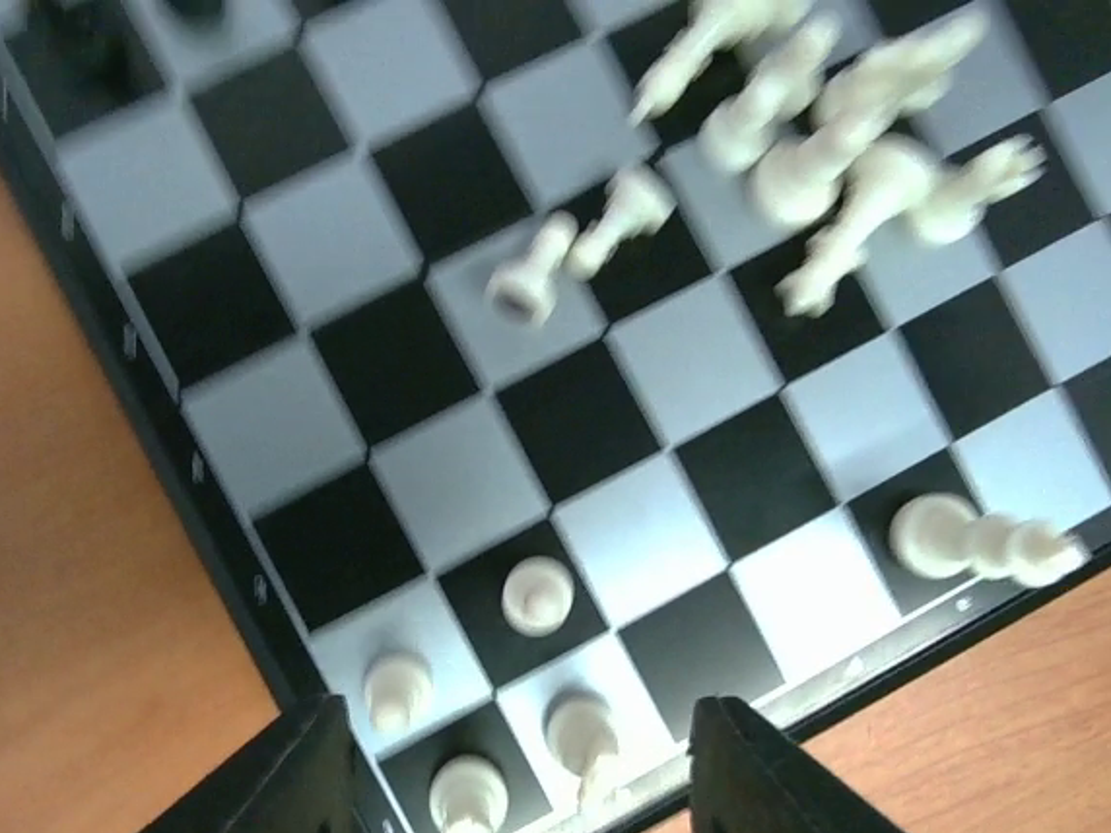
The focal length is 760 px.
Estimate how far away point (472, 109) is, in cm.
18.0
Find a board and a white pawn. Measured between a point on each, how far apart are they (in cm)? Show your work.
Board: at (276, 214), depth ≈ 17.7 cm
White pawn: at (521, 282), depth ≈ 16.8 cm
Difference in the image plane ≈ 6.0 cm
Depth difference = 17.7 - 16.8 = 0.9 cm
Total distance = √(difference in the image plane² + depth difference²) = √(6.0² + 0.9²) = 6.1 cm
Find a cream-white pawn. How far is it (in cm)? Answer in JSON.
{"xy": [1010, 166], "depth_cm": 16.0}
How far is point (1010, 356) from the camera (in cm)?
18.6
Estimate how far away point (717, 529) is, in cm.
18.1
